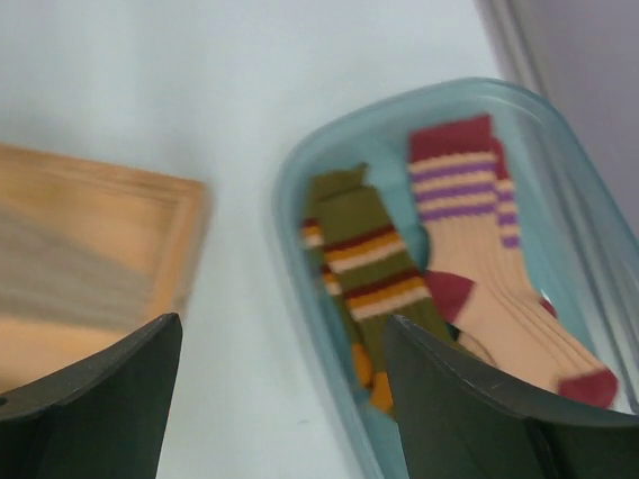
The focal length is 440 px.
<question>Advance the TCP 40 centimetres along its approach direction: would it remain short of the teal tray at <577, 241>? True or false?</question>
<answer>False</answer>
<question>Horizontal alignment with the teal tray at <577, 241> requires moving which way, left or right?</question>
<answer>Right</answer>
